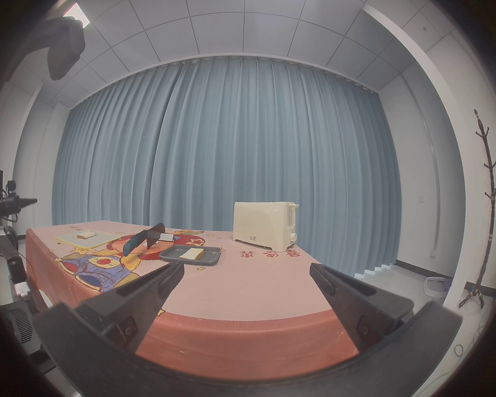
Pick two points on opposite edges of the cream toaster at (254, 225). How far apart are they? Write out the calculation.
Real size ≈ 23.7 cm
Opposite edges: (233, 224), (295, 227)
Size in pixels = √((295 − 233)² + (227 − 224)²) = 62 px
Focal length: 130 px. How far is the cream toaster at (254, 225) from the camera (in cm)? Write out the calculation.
Depth = focal length × real size / size in pixels = 130 × 23.7 / 62 = 49.7 cm
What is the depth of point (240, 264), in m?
0.319
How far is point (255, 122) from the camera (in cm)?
125.8
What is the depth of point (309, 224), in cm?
125.6
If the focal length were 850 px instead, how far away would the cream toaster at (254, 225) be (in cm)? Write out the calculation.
Depth = focal length × real size / size in pixels = 850 × 23.7 / 62 = 324.9 cm
